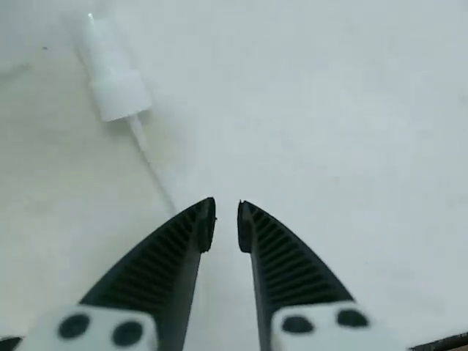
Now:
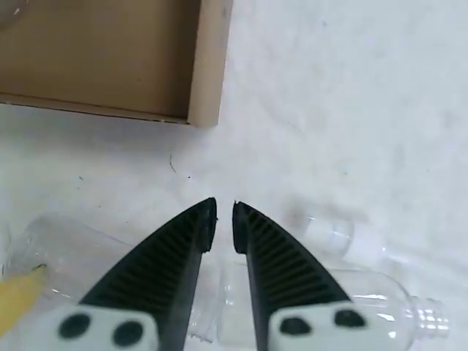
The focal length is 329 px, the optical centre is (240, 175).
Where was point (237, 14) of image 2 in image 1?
out of view
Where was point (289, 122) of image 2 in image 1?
out of view
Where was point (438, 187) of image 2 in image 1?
out of view
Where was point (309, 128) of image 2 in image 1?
out of view
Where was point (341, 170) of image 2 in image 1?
out of view
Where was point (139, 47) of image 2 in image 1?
out of view
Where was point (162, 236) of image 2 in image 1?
on the gripper
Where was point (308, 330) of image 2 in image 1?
on the gripper
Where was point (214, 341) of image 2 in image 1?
out of view
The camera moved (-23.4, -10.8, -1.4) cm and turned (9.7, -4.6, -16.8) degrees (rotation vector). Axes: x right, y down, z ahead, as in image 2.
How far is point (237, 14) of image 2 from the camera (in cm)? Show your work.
Match in image 1: out of view, so can't triangulate
Depth ≈ 17.3 cm
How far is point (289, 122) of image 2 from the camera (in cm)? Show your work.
Match in image 1: out of view, so can't triangulate
Depth ≈ 17.8 cm
